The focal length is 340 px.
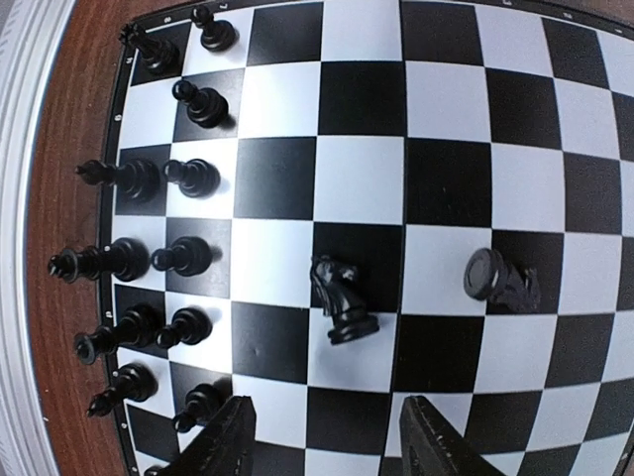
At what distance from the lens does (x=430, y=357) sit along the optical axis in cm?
11.4

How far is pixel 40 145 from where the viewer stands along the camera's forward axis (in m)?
0.167

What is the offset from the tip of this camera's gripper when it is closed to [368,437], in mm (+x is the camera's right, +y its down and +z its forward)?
(17, 27, 26)

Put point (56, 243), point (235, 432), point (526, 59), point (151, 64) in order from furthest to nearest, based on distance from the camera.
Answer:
1. point (56, 243)
2. point (151, 64)
3. point (526, 59)
4. point (235, 432)

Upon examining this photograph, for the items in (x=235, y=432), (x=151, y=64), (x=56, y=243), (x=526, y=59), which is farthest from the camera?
(x=56, y=243)

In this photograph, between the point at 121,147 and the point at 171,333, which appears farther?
the point at 121,147

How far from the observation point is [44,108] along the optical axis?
6.59 inches

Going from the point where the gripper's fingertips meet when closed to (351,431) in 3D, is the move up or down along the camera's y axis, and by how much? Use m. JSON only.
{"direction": "down", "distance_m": 0.024}

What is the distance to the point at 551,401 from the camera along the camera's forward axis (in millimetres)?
105

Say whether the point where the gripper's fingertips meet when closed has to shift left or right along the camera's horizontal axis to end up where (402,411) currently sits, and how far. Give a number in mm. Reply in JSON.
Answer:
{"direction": "right", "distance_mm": 26}

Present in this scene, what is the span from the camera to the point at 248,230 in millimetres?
124

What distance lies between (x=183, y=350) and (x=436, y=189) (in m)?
0.120

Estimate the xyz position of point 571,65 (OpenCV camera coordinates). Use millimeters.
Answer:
(105, -72, 103)

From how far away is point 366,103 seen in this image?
117 millimetres

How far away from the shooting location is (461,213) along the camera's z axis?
112 millimetres

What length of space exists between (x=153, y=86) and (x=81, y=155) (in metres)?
0.071

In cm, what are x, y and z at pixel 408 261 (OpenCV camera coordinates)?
(3.0, 0.9, 11.5)

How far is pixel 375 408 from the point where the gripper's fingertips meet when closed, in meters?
0.034

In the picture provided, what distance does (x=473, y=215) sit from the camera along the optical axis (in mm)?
111

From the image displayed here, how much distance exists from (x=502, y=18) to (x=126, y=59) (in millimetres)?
179

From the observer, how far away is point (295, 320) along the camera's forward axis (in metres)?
0.122

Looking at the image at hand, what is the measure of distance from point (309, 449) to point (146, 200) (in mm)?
127

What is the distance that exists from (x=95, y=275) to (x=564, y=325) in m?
0.182

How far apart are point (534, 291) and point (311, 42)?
0.127m

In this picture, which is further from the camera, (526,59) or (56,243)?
(56,243)

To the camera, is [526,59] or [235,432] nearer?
[235,432]

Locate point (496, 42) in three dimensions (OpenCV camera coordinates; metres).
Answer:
(0.071, -0.078, 0.108)
